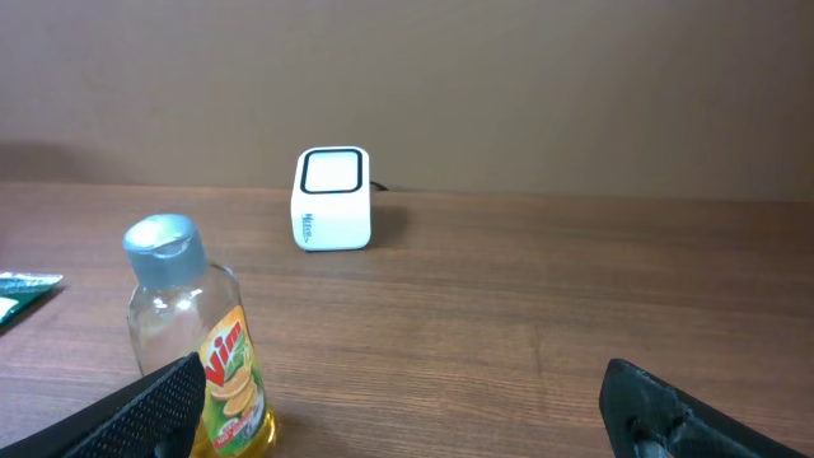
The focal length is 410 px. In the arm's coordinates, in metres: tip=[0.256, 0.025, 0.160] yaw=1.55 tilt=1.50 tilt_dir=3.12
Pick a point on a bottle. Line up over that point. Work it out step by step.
Bottle: pixel (185, 317)
Where the gripper would land: below the image
Error right in the image ≈ -0.105 m
Error up in the image ≈ 0.086 m
Image right, in the arm's axes = (cos(yaw), sin(yaw)) = (cos(1.55), sin(1.55)) = (0.021, 1.000)
Image up, in the arm's axes = (-sin(yaw), cos(yaw)) = (-1.000, 0.021)
Move = error right × image right + error up × image up = -0.105 × (0.021, 1.000) + 0.086 × (-1.000, 0.021) = (-0.088, -0.103) m
Target = tip + move = (0.256, 0.025) + (-0.088, -0.103) = (0.168, -0.078) m
Length of the move = √((-0.088)² + (-0.103)²) = 0.135 m
Lined up already (within 0.02 m)? 0.135 ≥ 0.02, so no
